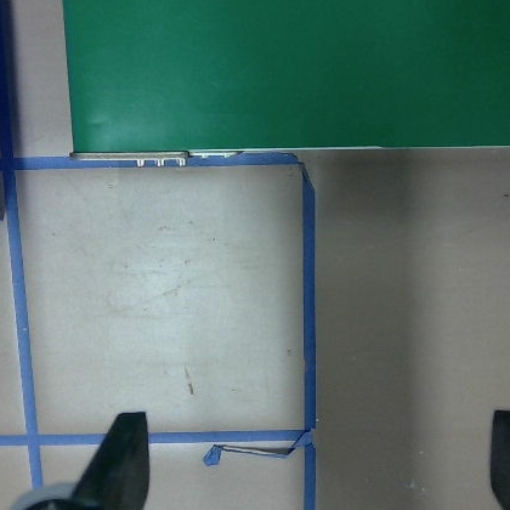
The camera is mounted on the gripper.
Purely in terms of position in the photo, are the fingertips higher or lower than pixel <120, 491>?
higher
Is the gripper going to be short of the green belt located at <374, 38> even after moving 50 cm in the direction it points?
no
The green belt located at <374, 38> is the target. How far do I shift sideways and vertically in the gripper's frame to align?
right 4.7 cm, up 15.3 cm
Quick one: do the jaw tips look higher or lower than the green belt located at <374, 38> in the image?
lower
